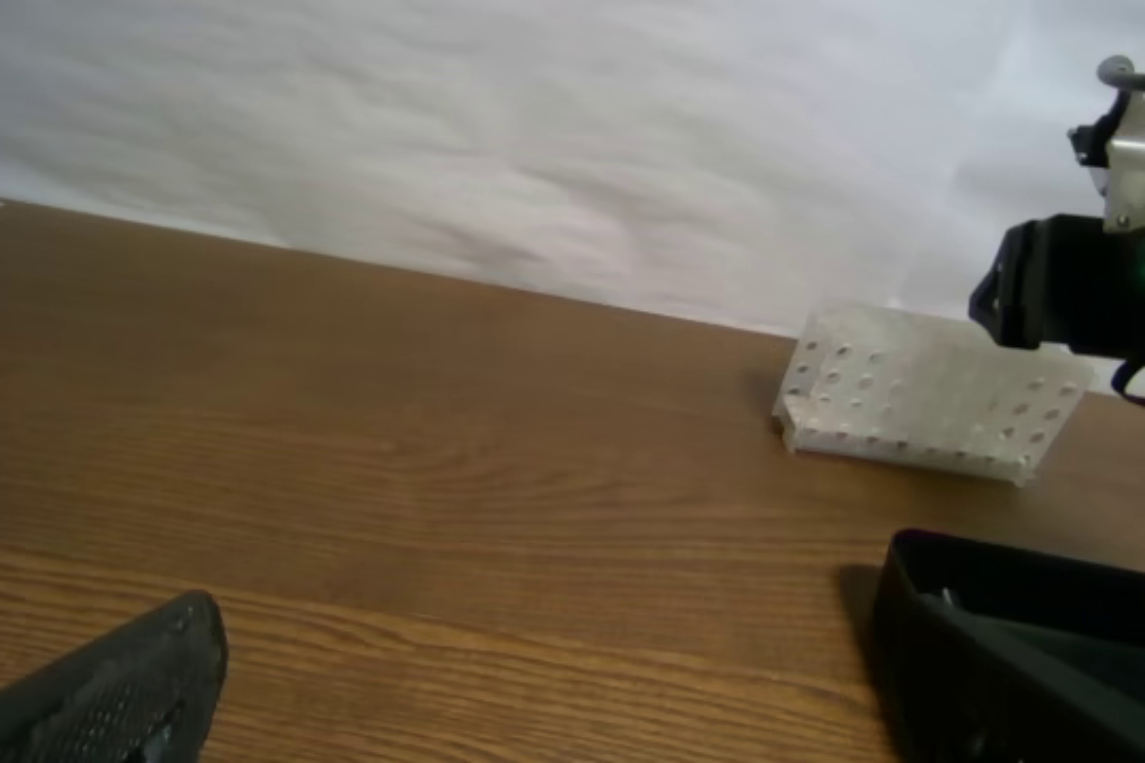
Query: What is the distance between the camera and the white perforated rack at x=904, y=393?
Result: ~46.1 centimetres
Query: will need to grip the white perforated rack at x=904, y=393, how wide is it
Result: ~10.3 centimetres
